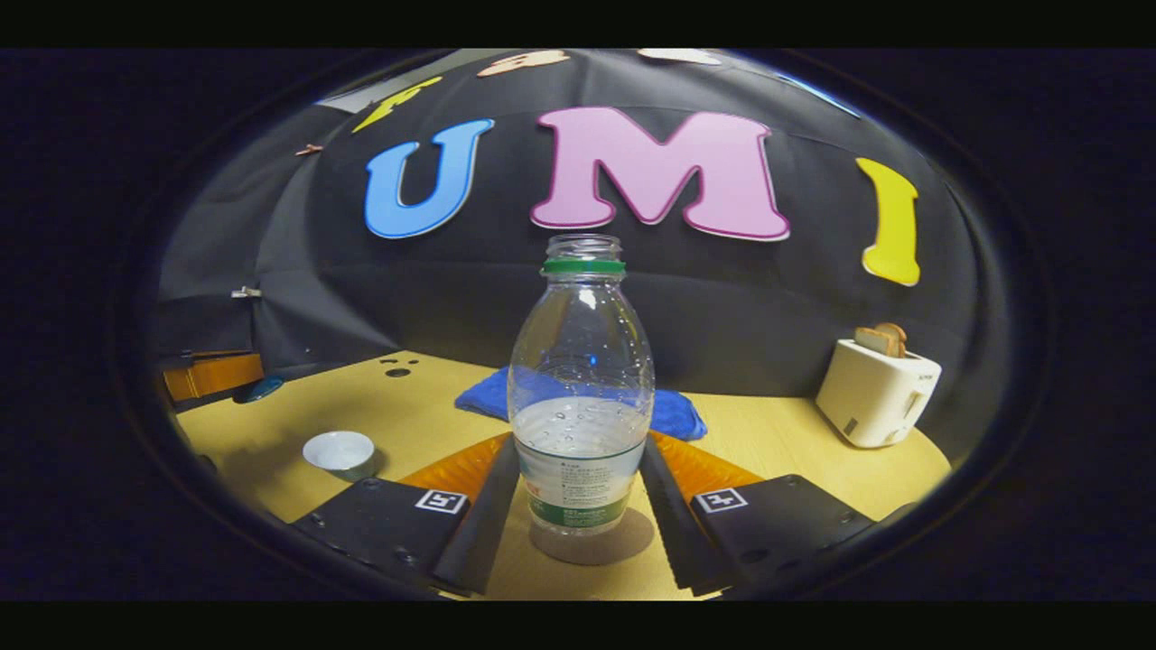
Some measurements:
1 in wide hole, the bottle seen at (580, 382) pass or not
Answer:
Nope
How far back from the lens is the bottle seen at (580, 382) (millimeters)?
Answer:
107 mm
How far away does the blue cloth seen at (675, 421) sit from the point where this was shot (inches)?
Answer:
14.1 in
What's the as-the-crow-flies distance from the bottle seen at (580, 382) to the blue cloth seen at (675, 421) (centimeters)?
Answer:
29.7 cm
